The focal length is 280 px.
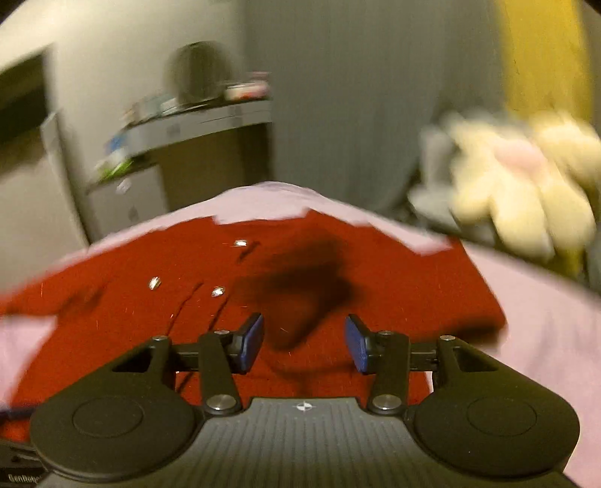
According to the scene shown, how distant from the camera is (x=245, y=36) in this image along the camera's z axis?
4.869 ft

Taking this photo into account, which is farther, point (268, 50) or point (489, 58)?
point (268, 50)

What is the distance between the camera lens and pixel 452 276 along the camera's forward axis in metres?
0.29

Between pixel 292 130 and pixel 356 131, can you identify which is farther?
pixel 292 130

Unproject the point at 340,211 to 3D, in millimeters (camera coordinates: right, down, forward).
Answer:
(70, -84, 554)

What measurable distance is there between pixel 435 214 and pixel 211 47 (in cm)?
179.7

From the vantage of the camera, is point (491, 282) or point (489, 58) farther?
point (489, 58)

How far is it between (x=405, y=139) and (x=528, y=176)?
1.883 ft

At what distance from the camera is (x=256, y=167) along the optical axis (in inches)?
78.65

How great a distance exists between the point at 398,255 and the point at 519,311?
0.18 metres

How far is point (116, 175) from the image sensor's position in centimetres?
118.5

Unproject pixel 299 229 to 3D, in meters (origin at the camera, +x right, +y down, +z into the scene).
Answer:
(-0.008, -0.038, 0.432)

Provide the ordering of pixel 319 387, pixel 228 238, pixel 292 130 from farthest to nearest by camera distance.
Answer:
pixel 292 130 > pixel 228 238 > pixel 319 387

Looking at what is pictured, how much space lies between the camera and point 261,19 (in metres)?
1.28

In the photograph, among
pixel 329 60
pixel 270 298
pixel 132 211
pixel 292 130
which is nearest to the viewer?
pixel 270 298

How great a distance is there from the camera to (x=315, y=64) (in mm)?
1168

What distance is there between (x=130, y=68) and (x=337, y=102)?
1.30 m

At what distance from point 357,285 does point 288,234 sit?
16.1 cm

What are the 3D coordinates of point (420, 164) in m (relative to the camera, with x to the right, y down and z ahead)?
(0.455, -0.353, 1.005)

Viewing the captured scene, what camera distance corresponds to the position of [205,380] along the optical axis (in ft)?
0.21

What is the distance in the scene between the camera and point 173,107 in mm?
1432

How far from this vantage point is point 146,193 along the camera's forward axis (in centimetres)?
128.7

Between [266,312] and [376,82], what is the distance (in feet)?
3.61
